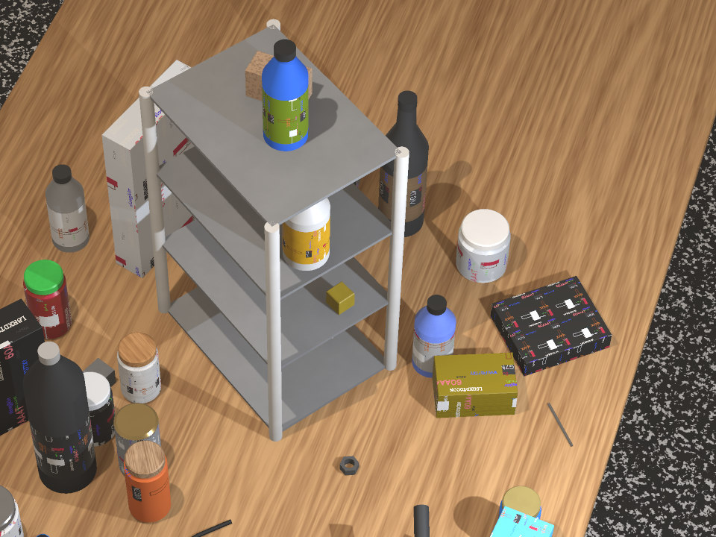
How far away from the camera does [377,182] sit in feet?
11.87

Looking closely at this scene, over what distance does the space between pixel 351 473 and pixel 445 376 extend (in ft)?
0.68

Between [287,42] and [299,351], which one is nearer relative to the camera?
[287,42]

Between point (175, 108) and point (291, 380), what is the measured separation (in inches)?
21.52

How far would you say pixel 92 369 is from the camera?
333.3 centimetres

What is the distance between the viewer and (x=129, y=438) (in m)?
3.16

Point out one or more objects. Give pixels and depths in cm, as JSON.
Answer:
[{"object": "bottle", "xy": [66, 211], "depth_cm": 343.1}, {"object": "box", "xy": [550, 325], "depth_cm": 340.1}]

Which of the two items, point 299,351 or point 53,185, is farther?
point 53,185

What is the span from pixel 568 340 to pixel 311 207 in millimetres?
599

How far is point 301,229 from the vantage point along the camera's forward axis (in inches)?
117.81

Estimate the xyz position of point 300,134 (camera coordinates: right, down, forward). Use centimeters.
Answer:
(-7.8, -18.4, 296.4)

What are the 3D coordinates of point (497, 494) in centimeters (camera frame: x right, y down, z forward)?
(21.1, 34.0, 325.2)

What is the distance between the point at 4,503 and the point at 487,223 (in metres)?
0.89

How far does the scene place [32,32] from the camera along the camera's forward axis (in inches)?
187.64

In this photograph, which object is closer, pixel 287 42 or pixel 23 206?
pixel 287 42

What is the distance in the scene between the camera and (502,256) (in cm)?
344.9

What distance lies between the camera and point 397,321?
3.29 m

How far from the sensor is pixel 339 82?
3754 mm
